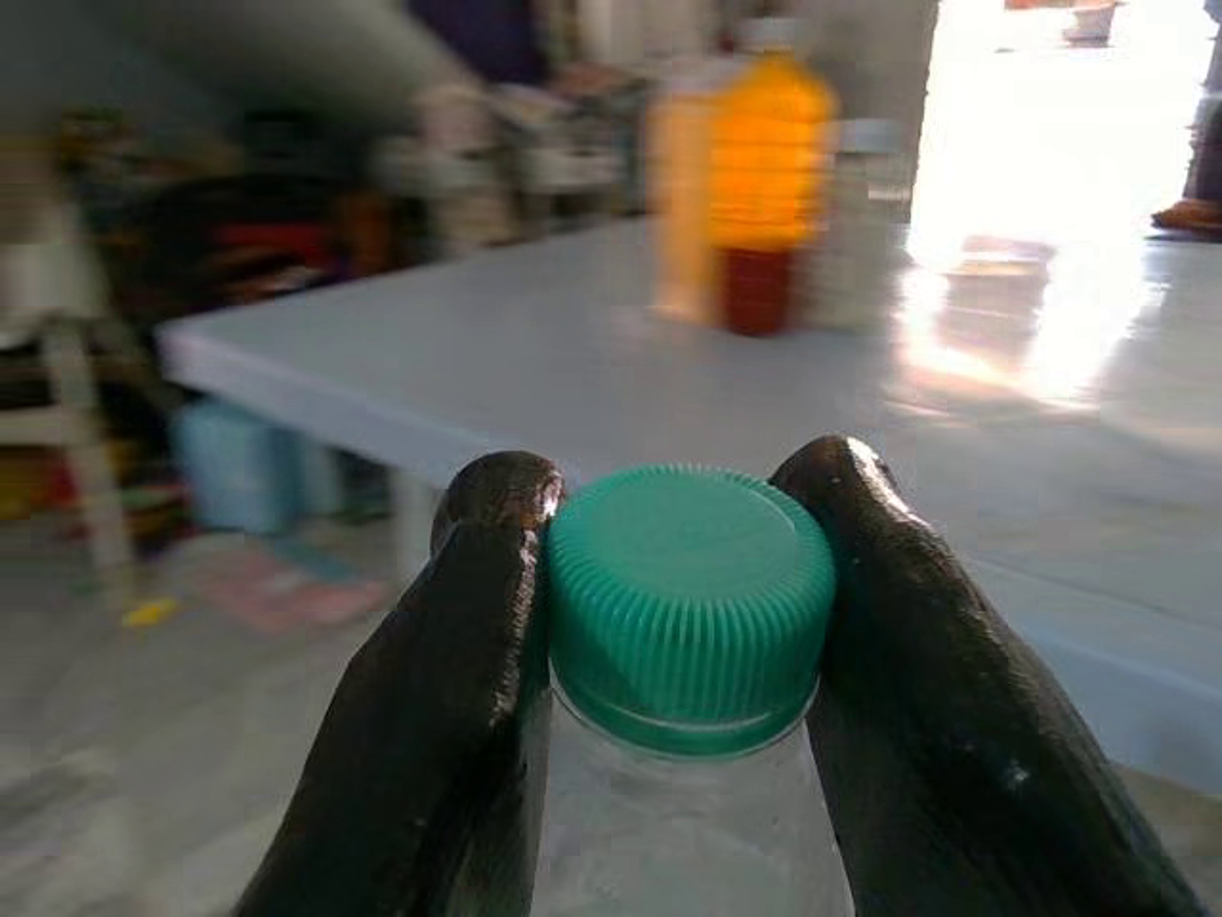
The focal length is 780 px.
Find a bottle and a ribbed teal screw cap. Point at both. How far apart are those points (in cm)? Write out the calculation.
Bottle: pixel (774, 119), depth ~ 50.7 cm
Ribbed teal screw cap: pixel (690, 574), depth ~ 7.3 cm
Gap across the image ~ 24.8 cm
Depth gap = 50.7 - 7.3 = 43.4 cm
Straight-line distance = sqrt(gap across the image**2 + depth gap**2) = sqrt(24.8**2 + 43.4**2) = 50.0 cm
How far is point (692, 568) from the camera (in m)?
0.074
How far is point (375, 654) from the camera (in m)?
0.064
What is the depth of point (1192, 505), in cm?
34.5
